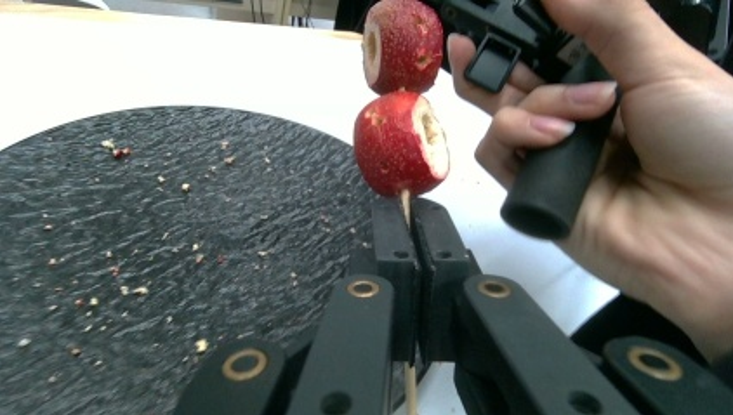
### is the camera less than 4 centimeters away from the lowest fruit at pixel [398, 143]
nope

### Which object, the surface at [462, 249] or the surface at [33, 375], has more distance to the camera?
the surface at [33, 375]

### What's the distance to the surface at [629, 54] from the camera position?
approximately 12 centimeters

